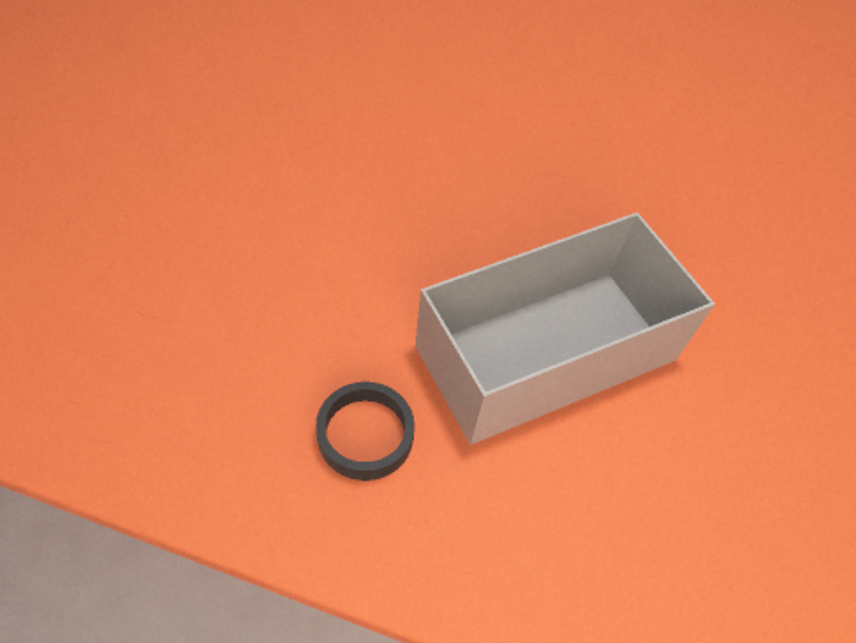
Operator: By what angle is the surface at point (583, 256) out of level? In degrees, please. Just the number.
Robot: 90
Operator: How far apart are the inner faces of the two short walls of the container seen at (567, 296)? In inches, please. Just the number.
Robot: 9.2
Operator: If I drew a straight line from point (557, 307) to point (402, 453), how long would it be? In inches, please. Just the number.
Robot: 9.8
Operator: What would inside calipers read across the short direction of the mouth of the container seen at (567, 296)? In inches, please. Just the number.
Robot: 4.6
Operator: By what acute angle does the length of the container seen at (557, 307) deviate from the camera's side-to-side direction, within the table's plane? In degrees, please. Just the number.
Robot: 26
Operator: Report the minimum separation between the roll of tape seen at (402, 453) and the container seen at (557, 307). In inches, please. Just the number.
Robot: 1.6
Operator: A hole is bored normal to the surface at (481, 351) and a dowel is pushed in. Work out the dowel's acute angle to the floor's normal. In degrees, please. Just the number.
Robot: 0
